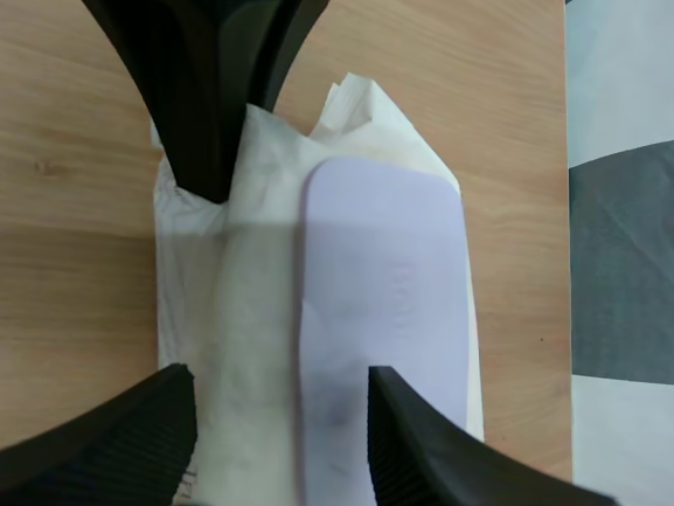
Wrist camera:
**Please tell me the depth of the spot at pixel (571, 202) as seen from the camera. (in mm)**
It's about 341 millimetres away.

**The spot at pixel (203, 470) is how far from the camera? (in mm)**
It's 124 millimetres away.

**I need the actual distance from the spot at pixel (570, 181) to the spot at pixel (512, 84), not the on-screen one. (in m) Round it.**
Roughly 0.09 metres.

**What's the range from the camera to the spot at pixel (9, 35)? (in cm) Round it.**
Roughly 16 centimetres.

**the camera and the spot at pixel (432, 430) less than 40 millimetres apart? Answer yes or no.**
No.

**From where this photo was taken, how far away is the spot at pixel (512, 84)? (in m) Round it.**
Maybe 0.32 metres.

